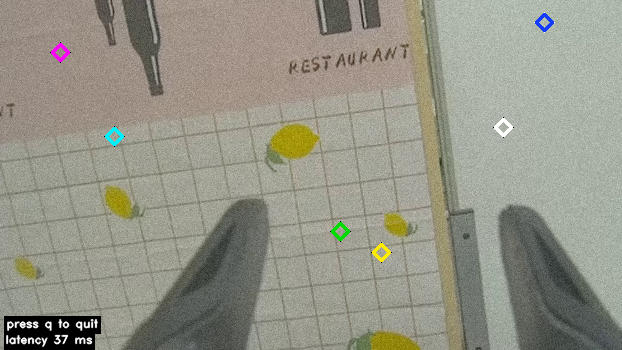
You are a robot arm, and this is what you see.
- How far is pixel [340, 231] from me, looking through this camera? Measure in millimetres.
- about 872 mm
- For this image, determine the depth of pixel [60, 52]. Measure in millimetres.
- about 883 mm
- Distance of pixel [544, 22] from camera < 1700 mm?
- yes
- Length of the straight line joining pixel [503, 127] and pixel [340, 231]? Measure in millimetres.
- about 343 mm
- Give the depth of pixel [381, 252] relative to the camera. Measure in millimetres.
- about 868 mm
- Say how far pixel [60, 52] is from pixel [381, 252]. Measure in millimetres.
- about 551 mm
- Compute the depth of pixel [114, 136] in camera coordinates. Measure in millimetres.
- about 899 mm
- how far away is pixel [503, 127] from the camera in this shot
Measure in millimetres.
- about 977 mm
